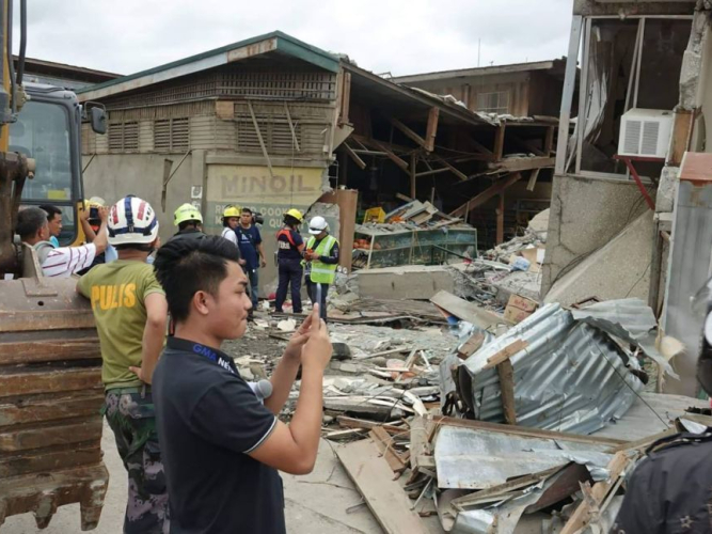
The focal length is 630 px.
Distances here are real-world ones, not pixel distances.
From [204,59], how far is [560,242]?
26.1 feet

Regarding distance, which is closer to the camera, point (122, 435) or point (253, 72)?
point (122, 435)

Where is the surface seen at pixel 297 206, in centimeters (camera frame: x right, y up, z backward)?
(-121, 125, -1303)

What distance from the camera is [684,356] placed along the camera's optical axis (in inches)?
135

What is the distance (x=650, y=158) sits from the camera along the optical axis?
8357mm

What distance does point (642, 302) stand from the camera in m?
5.02

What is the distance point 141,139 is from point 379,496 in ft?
41.5

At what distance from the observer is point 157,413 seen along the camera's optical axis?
1.88 metres

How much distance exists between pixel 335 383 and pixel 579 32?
6.51m

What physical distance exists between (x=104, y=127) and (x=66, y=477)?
212 inches

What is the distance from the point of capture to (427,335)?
942 cm

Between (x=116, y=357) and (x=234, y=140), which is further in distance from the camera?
(x=234, y=140)

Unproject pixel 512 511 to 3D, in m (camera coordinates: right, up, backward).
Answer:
(0.95, -1.47, -3.75)

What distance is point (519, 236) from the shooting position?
1832cm

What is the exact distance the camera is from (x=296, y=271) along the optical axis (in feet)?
34.3

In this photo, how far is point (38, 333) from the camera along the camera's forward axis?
317 cm

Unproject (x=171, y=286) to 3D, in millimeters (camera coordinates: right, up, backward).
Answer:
(-562, -60, -1941)

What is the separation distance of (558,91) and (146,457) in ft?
64.6

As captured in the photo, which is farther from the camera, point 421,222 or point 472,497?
point 421,222

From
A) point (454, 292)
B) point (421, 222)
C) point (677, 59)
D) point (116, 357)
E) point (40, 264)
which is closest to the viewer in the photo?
point (116, 357)

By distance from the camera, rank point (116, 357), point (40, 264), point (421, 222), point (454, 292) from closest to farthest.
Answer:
point (116, 357), point (40, 264), point (454, 292), point (421, 222)

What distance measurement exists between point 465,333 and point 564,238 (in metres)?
3.90

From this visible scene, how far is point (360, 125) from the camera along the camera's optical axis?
1615 centimetres
